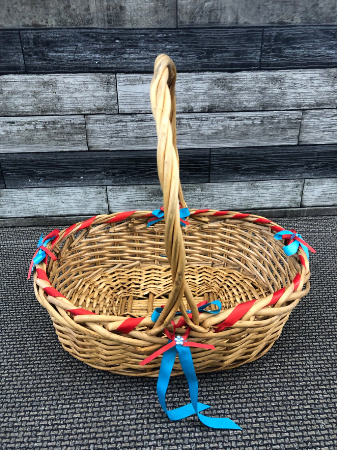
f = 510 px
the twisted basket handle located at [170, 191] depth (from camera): 58.1 centimetres
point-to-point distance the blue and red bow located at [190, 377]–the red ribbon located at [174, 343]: 5.0 centimetres
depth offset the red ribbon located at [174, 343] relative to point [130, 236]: -30.9 centimetres
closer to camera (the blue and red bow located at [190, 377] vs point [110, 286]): the blue and red bow located at [190, 377]
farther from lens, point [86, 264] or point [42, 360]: point [86, 264]
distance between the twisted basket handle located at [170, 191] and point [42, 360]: 35.9 centimetres
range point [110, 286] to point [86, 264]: 6.0 centimetres
